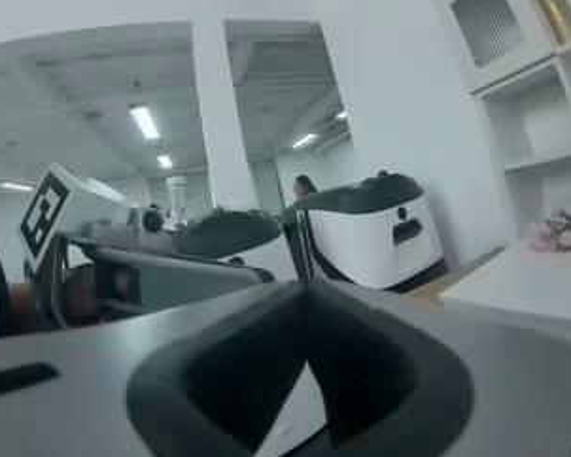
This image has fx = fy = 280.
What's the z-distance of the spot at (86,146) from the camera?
3.762 m.
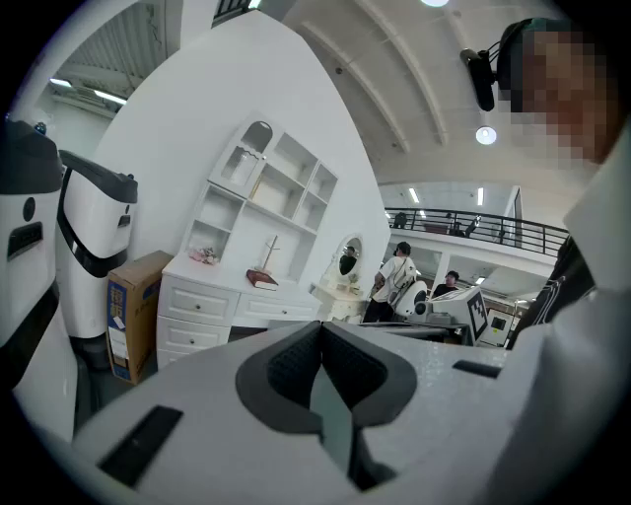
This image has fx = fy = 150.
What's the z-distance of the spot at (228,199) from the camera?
1.089 m.
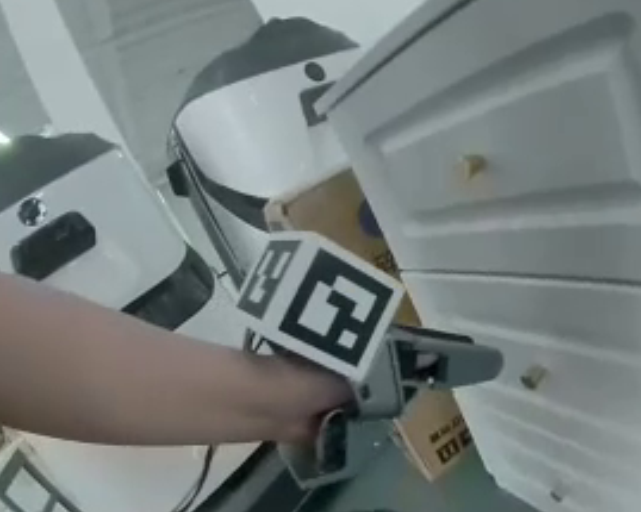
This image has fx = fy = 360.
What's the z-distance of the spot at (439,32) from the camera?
0.252 m.
